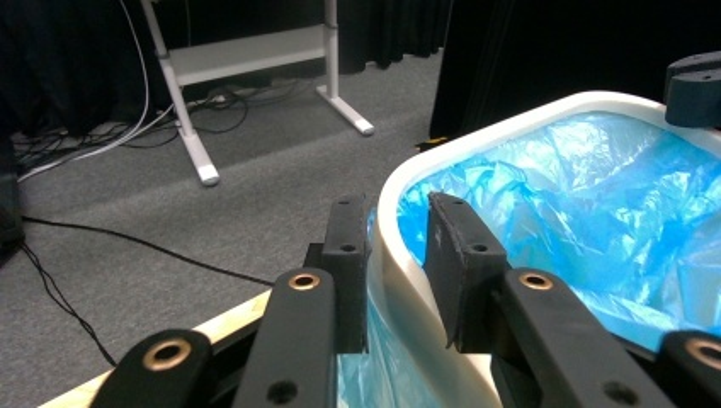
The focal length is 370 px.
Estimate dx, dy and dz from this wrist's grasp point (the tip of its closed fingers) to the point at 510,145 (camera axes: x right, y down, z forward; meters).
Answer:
(0.061, -0.036, 0.061)

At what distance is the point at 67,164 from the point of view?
151.0 cm

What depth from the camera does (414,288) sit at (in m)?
0.093

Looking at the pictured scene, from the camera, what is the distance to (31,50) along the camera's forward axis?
138.4 cm

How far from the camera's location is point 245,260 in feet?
3.985

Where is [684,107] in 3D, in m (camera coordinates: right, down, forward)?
(0.148, -0.045, 0.168)

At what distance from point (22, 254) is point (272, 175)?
0.849 metres

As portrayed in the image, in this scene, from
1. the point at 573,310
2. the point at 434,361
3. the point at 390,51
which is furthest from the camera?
the point at 390,51

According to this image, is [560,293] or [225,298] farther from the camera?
[225,298]

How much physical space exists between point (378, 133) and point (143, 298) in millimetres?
1168

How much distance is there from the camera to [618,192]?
0.175 metres

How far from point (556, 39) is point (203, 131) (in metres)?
1.473

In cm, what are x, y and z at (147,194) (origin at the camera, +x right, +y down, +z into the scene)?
(-82.2, -4.1, 140.8)

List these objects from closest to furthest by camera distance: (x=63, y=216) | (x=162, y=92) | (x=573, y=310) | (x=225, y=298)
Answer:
(x=573, y=310), (x=225, y=298), (x=63, y=216), (x=162, y=92)

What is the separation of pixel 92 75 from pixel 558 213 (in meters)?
1.907

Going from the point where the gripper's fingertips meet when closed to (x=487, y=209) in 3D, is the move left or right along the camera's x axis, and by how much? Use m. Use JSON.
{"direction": "right", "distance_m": 0.044}

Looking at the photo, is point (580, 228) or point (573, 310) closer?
point (573, 310)

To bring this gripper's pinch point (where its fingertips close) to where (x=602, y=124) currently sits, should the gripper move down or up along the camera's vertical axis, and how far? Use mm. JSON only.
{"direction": "up", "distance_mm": 49}

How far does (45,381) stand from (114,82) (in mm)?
1210

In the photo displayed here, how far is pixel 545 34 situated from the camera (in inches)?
46.49

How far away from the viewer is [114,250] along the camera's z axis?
121.8 cm

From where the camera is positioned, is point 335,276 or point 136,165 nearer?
point 335,276

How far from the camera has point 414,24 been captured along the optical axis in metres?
2.252

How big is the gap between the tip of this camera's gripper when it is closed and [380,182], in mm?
1405

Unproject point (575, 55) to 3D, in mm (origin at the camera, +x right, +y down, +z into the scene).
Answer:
(659, -462, 1128)

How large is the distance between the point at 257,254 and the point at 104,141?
96.9cm

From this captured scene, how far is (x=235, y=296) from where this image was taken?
3.693ft
